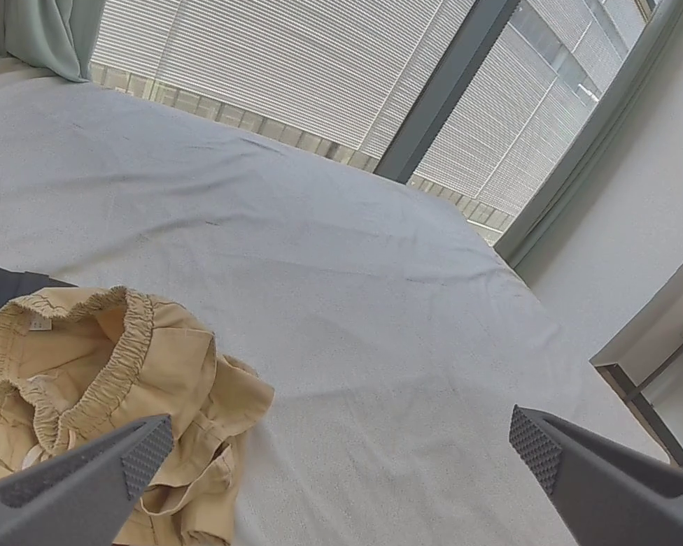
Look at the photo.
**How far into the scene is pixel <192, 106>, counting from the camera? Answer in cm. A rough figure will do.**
roughly 112 centimeters

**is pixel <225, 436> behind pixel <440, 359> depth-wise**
no

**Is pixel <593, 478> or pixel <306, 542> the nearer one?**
pixel <593, 478>

